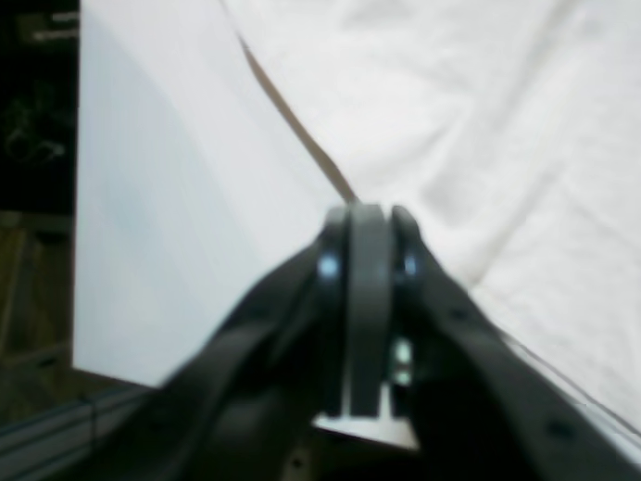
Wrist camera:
When the spot at (546, 435) and the spot at (257, 17) are compared by camera distance, the farther is the spot at (257, 17).
Out of the spot at (29, 343) and the spot at (154, 25), the one further from the camera is the spot at (29, 343).
The spot at (346, 22) has a depth from the camera of 209 millimeters.
In the comparison between the spot at (201, 333) and the spot at (556, 335), the closer to the camera is the spot at (556, 335).
